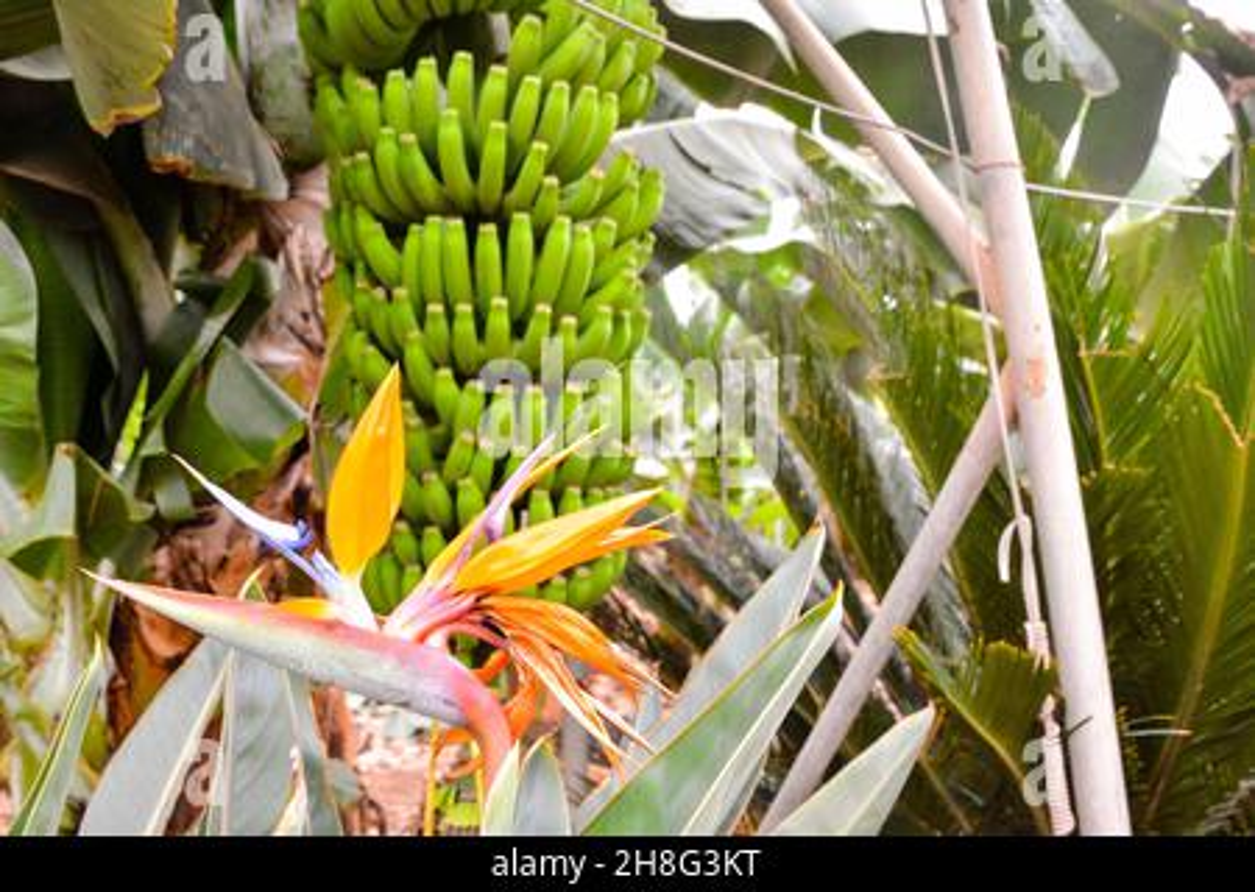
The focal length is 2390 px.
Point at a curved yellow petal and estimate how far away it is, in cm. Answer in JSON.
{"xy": [369, 480], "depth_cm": 91.4}
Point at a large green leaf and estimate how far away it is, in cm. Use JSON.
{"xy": [726, 656], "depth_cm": 107.6}
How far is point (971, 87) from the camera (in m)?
1.25
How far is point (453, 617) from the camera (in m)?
0.93
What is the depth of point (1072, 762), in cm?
117.6
